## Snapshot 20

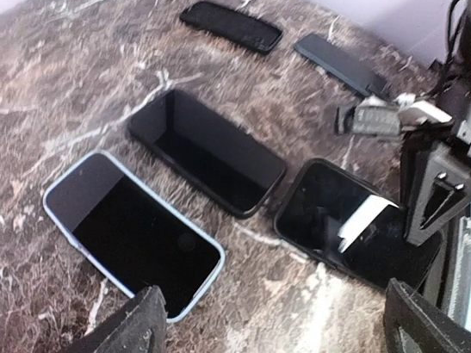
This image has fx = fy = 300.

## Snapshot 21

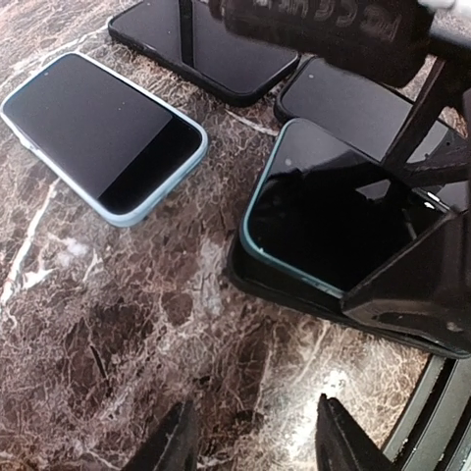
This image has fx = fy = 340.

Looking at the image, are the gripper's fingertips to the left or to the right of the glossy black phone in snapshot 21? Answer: left
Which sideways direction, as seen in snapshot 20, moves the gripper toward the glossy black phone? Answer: right
